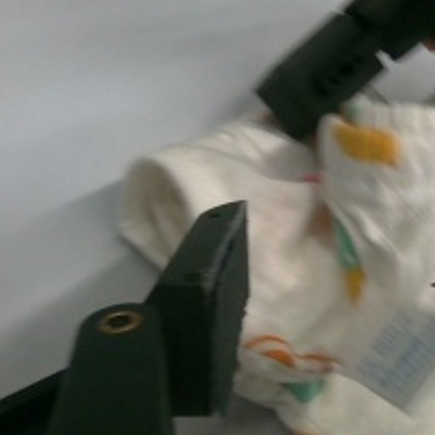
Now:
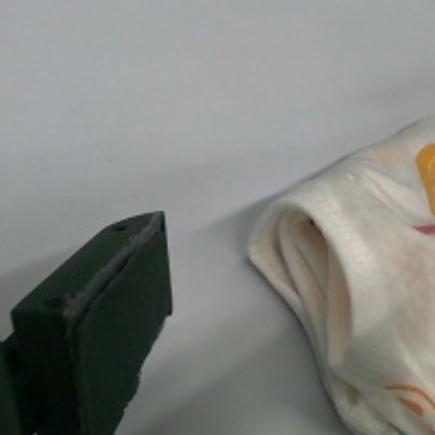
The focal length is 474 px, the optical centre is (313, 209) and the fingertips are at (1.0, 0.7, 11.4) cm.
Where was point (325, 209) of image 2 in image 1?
[182, 158]
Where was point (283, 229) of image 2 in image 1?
[155, 199]
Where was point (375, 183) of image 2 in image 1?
[250, 141]
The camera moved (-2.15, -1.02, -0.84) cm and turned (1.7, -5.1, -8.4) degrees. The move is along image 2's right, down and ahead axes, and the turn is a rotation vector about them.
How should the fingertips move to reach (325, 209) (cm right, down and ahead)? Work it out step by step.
Match in image 1: (182, 158)
Lens distortion: small
Corrected for the turn = (182, 158) rotated by (-1.7, 5.1, 8.4) degrees = (234, 158)
Parallax in x = 234 - 325 = -91 px
Pixels from centre = 234 - 313 = -79 px
Depth = (focal length · move right - pixels from centre · move ahead) / parallax = (474 · (-2.15) - (-79) · (-0.84)) / (-91) = (-1019.1 - 66.36) / (-91) = -1085.46 / (-91) = 11.9 cm
Right of the camera = (x - centre x) · depth / focal length = (325 - 313) · 11.9 / 474 = 0.3 cm
Down from the camera = (y - centre y) · depth / focal length = (209 - 209) · 11.9 / 474 = 0.0 cm
From the fingertips = (right, down, depth) - fingertips = (0.3, 0.0, 11.9) - (1.0, 0.7, 11.4) = (-0.7, -0.7, 0.5) cm
Between the fingers? maybe
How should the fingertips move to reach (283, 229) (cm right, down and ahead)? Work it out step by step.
Match in image 1: (155, 199)
Lens distortion: small
Corrected for the turn = (155, 199) rotated by (-1.7, 5.1, 8.4) degrees = (203, 194)
Parallax in x = 203 - 283 = -80 px
Pixels from centre = 203 - 313 = -110 px
Depth = (focal length · move right - pixels from centre · move ahead) / parallax = (474 · (-2.15) - (-110) · (-0.84)) / (-80) = (-1019.1 - 92.4) / (-80) = -1111.5 / (-80) = 13.9 cm
Right of the camera = (x - centre x) · depth / focal length = (283 - 313) · 13.9 / 474 = -0.9 cm
Down from the camera = (y - centre y) · depth / focal length = (229 - 209) · 13.9 / 474 = 0.6 cm
From the fingertips = (right, down, depth) - fingertips = (-0.9, 0.6, 13.9) - (1.0, 0.7, 11.4) = (-1.9, -0.1, 2.5) cm
Between the fingers? no
